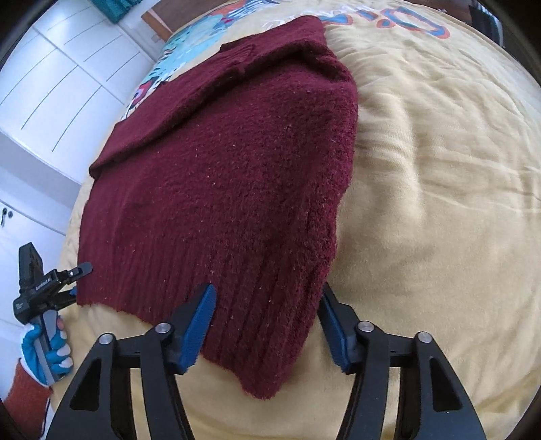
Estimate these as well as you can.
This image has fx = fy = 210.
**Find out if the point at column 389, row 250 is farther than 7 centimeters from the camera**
yes

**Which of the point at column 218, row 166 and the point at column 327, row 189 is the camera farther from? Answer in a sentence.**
That's the point at column 218, row 166.

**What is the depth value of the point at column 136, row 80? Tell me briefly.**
About 123.8 centimeters.

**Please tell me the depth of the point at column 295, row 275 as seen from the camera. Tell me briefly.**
Approximately 9.6 centimeters.

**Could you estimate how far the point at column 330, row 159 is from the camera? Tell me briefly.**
10.0 centimeters, roughly.

